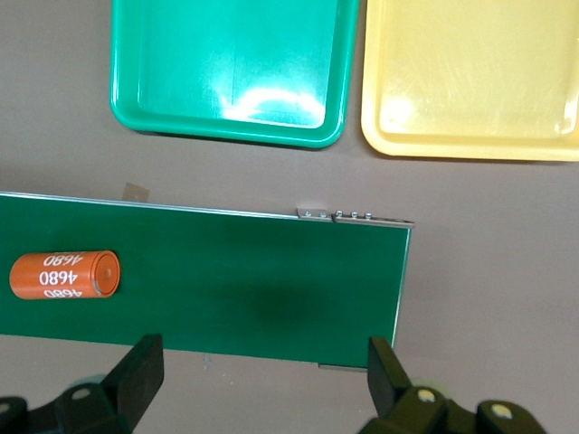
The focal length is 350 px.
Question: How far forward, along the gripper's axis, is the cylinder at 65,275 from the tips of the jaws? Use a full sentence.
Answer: Measured along the approach axis, the fingertips are short of the cylinder at 65,275 by 0.157 metres.

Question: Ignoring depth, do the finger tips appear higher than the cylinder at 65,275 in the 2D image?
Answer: No.

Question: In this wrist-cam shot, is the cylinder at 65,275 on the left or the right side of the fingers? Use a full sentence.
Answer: For alignment with the cylinder at 65,275, the direction of travel is left.

